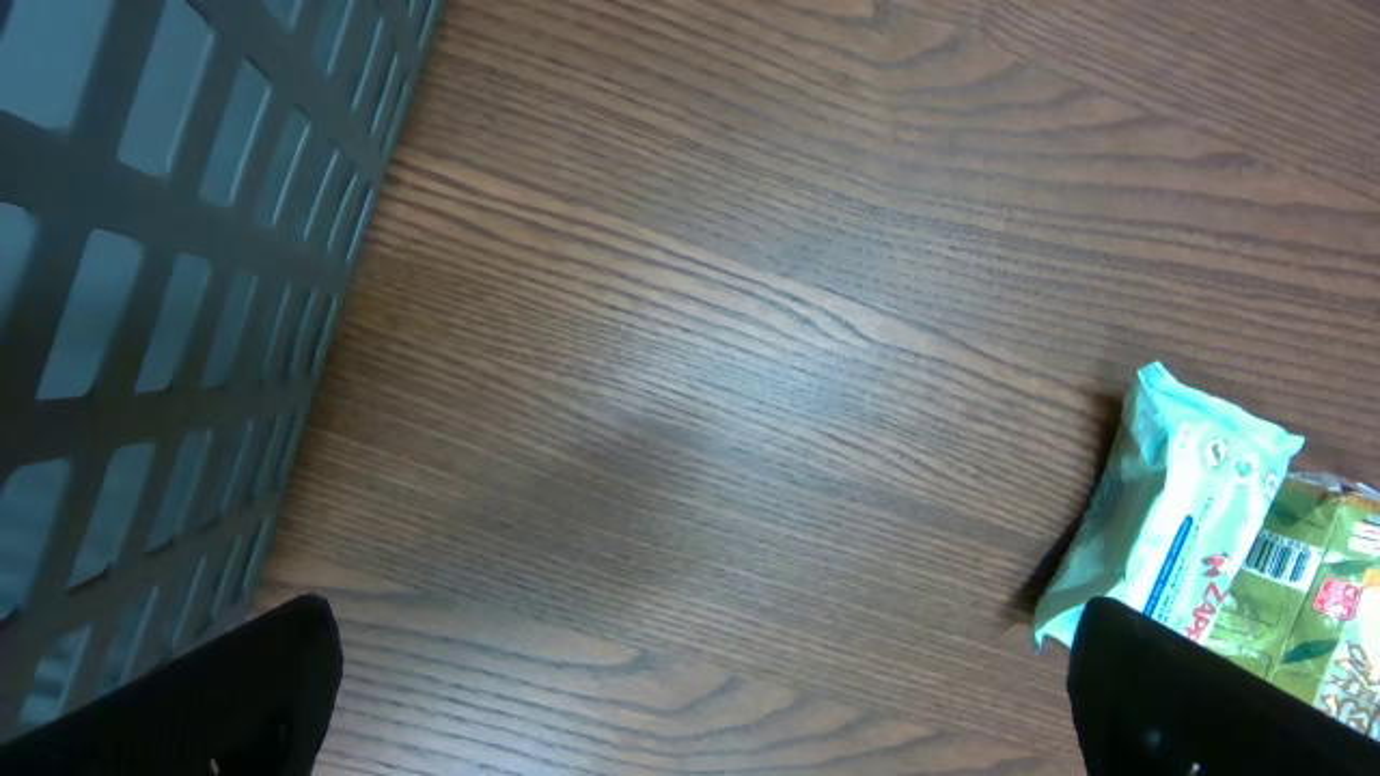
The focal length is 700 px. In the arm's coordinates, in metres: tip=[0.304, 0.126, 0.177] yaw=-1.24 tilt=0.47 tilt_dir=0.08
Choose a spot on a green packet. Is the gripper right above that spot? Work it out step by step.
Green packet: at (1195, 470)
Spot straight below the gripper: (633, 473)
Offset right in the picture ≈ 0.219 m
Offset up in the picture ≈ 0.003 m
Picture right, in the arm's axes = (cos(yaw), sin(yaw)) = (cos(-1.24), sin(-1.24)) = (0.325, -0.946)
Picture up, in the arm's axes = (-sin(yaw), cos(yaw)) = (0.946, 0.325)
Move = offset right * picture right + offset up * picture up = 0.219 * (0.325, -0.946) + 0.003 * (0.946, 0.325) = (0.074, -0.206) m
Goal = tip + move = (0.304, 0.126) + (0.074, -0.206) = (0.378, -0.080) m
Distance to move = sqrt(0.074^2 + (-0.206)^2) = 0.219 m
Lined up (within 0.02 m)? 0.219 >= 0.02, so no
